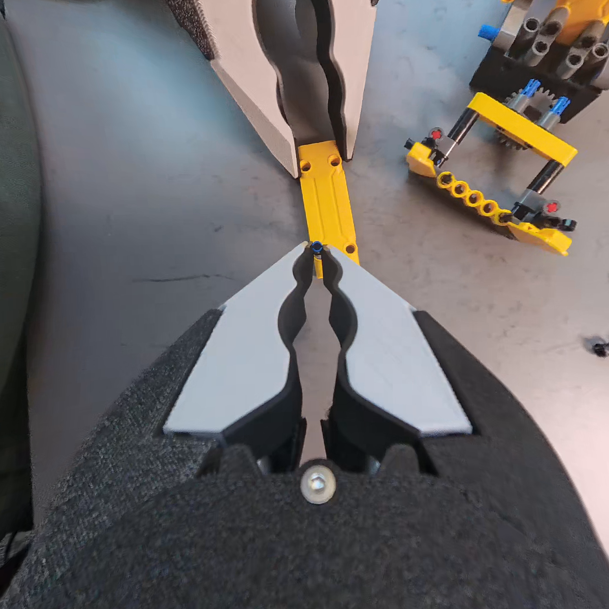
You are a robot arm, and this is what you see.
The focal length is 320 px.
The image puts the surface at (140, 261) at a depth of 18 cm.
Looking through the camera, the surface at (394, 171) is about 17 cm away.
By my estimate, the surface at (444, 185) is 15 cm from the camera.
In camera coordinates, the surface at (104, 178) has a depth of 18 cm.
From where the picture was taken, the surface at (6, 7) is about 19 cm away.
